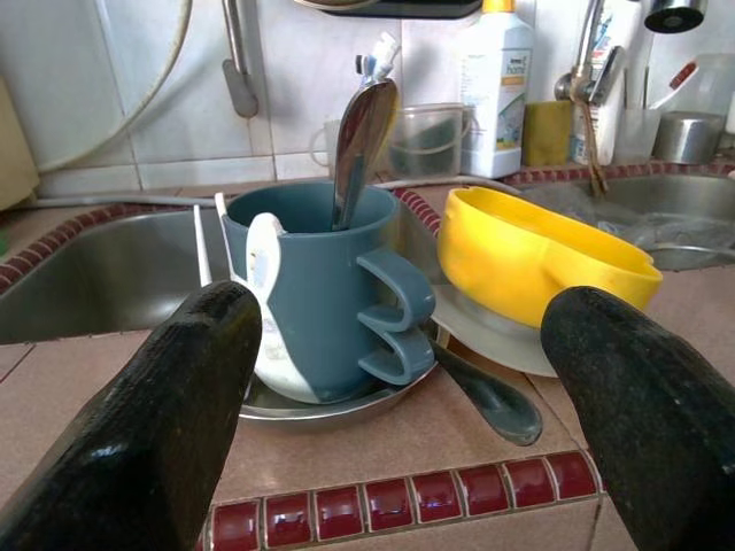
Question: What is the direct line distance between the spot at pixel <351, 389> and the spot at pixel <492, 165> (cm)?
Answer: My estimate is 47.7 centimetres.

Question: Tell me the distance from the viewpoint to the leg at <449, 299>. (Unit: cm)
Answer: This image doesn't seem to have a leg in it.

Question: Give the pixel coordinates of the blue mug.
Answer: <324, 293>

